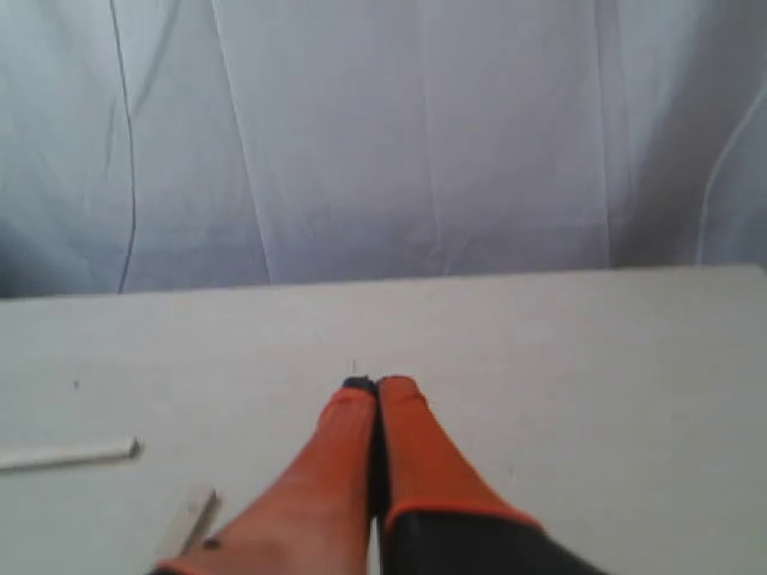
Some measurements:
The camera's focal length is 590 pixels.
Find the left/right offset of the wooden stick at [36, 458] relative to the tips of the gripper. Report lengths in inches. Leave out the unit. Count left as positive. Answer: +10.3
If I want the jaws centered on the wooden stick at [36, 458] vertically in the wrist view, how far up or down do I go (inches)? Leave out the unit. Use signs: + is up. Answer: -9.0
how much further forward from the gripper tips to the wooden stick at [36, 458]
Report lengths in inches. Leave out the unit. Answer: 10.9
